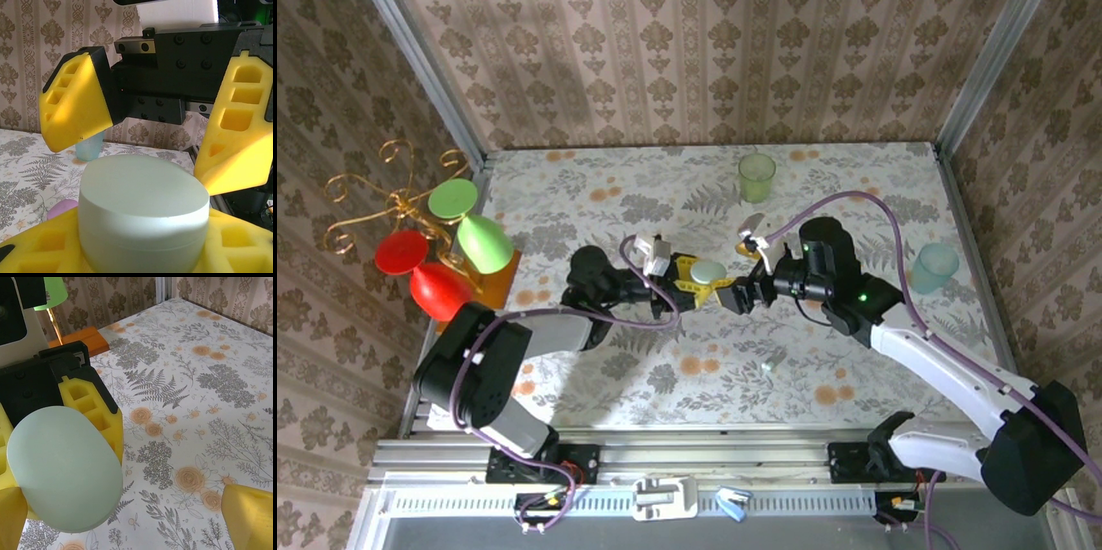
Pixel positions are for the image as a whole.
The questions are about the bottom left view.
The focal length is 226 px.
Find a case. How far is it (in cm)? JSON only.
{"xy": [66, 475], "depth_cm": 9.0}
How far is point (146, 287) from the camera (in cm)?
75.8
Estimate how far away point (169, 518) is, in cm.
30.2
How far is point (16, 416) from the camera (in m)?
0.14
